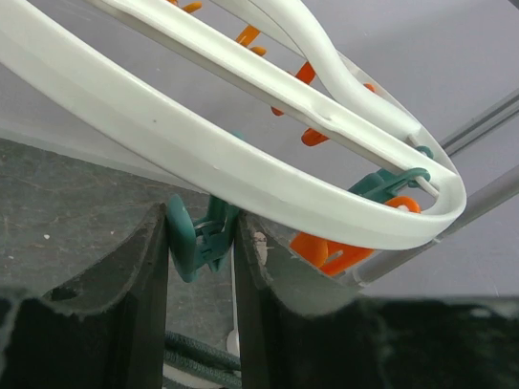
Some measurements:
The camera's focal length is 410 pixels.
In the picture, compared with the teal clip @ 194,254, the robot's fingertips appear higher.
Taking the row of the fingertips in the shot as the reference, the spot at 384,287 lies below it.
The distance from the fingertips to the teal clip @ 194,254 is 16 mm.
